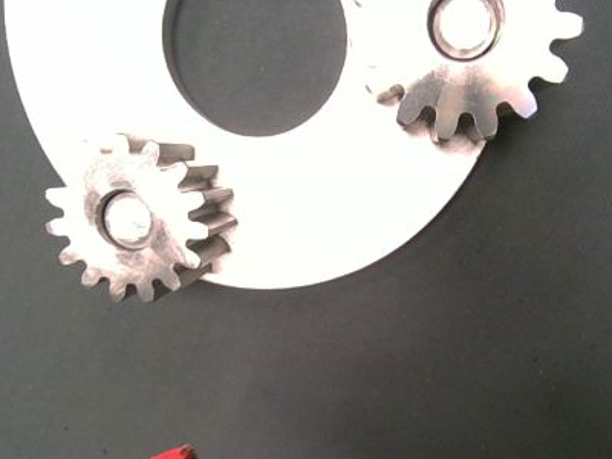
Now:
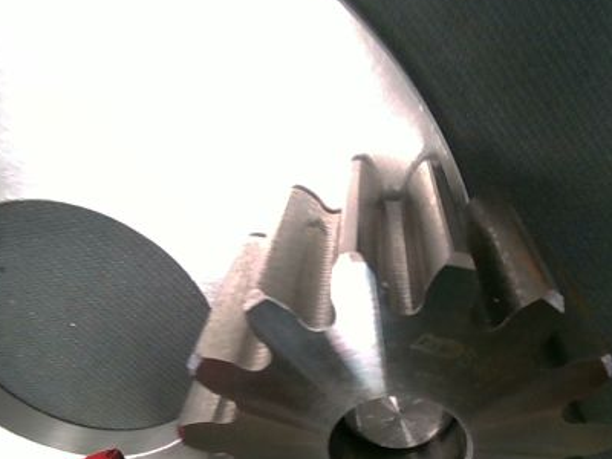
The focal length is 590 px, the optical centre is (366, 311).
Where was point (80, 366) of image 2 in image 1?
[241, 78]
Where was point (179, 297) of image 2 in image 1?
[322, 36]
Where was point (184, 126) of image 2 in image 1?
out of view
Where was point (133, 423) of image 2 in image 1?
[260, 131]
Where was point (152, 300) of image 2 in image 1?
[304, 36]
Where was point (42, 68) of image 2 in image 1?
out of view
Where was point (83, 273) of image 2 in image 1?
[269, 8]
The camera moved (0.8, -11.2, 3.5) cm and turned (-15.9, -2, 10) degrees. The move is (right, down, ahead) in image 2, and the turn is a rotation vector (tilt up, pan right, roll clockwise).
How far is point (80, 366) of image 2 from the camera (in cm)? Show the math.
Match in image 1: (241, 78)
Lens distortion: small
Corrected for the turn = (241, 78) rotated by (15.9, 2, -10) degrees = (184, -107)
Disparity in y = -107 - 366 = -473 px
Pixels from centre = -107 - 311 = -418 px
Depth = (focal length · move down - pixels from centre · move ahead) / disparity = (590 · (-11.2) - (-418) · 3.5) / (-473) = (-6608 - (-1463)) / (-473) = -5145 / (-473) = 10.9 cm
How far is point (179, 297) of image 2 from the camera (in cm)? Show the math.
Match in image 1: (322, 36)
Lens distortion: small
Corrected for the turn = (322, 36) rotated by (15.9, 2, -10) degrees = (264, -184)
Disparity in y = -184 - 297 = -481 px
Pixels from centre = -184 - 311 = -495 px
Depth = (focal length · move down - pixels from centre · move ahead) / disparity = (590 · (-11.2) - (-495) · 3.5) / (-481) = (-6608 - (-1732.5)) / (-481) = -4875.5 / (-481) = 10.1 cm
